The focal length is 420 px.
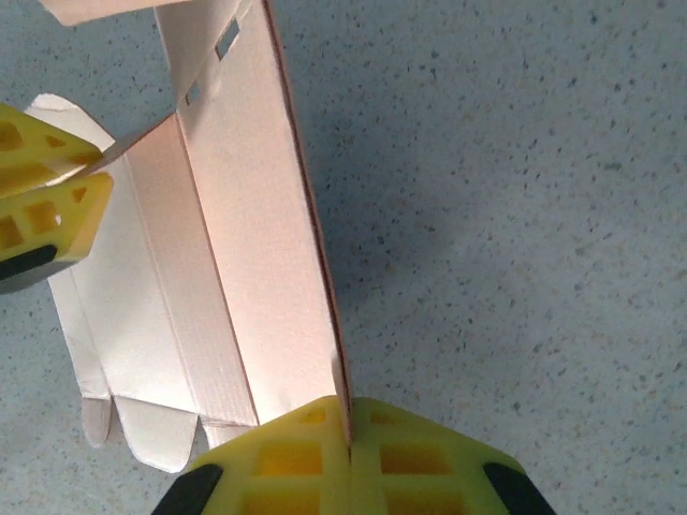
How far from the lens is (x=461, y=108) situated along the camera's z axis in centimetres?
22.5

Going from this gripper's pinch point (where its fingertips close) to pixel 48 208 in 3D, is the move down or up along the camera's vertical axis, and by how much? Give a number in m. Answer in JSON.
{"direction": "up", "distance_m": 0.054}

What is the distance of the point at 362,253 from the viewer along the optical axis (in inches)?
9.46

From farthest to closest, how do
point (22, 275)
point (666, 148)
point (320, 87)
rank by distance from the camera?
point (320, 87) → point (666, 148) → point (22, 275)

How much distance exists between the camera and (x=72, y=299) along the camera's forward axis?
287 mm

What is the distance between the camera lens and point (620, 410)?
0.201 m

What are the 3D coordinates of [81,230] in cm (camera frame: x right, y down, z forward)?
(-10.1, -1.2, 15.9)

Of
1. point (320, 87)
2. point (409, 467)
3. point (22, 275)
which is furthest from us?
point (320, 87)

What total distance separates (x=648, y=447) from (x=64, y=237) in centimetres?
27.0

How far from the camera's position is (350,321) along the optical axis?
0.242 m

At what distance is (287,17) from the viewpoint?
25.7 cm

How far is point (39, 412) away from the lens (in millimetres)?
311

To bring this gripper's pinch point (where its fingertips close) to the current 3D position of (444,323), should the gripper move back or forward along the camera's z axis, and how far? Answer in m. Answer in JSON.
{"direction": "forward", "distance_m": 0.133}

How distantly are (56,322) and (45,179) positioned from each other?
0.189 metres

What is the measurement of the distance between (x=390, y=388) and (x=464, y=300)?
0.210 ft

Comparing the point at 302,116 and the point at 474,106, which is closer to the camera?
the point at 474,106

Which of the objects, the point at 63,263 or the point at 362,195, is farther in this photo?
the point at 362,195

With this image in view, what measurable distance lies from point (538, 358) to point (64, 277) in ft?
0.990

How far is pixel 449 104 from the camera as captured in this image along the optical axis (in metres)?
0.227

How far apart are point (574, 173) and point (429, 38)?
107 millimetres

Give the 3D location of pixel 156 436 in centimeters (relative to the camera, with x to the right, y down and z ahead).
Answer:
(-12.1, 11.1, 26.6)

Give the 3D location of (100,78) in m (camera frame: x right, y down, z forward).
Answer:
(-0.176, -0.132, 0.300)

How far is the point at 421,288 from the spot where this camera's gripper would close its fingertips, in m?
0.144

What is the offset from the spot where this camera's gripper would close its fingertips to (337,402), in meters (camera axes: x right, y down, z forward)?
(-0.003, -0.006, -0.007)

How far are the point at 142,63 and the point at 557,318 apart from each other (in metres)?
0.308

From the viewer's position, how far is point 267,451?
71mm
